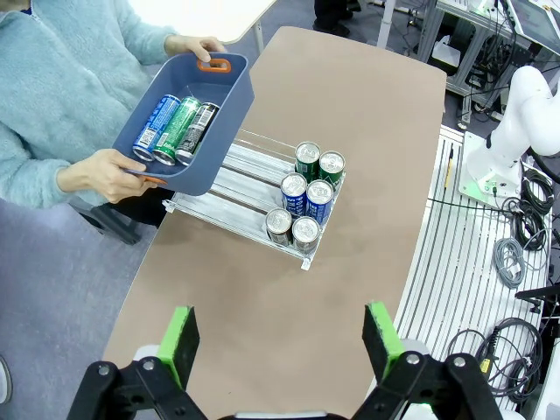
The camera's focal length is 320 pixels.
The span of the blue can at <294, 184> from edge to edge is 1.7 in.
